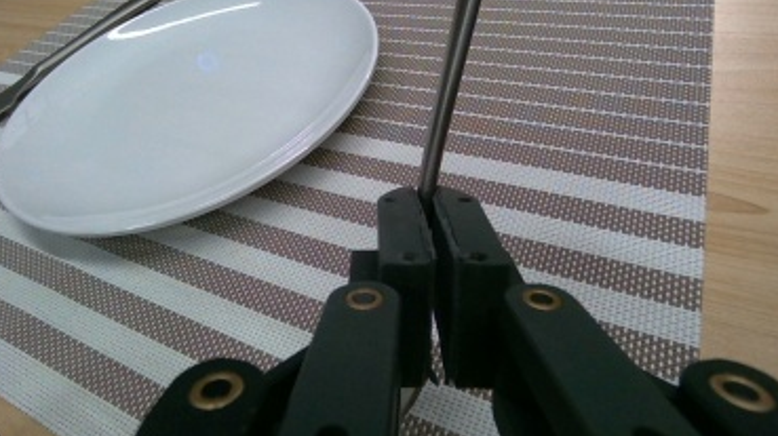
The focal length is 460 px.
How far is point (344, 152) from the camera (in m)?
0.20
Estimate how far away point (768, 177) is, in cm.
15.6
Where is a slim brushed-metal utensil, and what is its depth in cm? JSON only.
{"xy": [5, 100], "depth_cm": 28.9}
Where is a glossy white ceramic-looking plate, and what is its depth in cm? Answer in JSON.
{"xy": [197, 100], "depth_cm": 24.8}
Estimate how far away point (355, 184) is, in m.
0.19
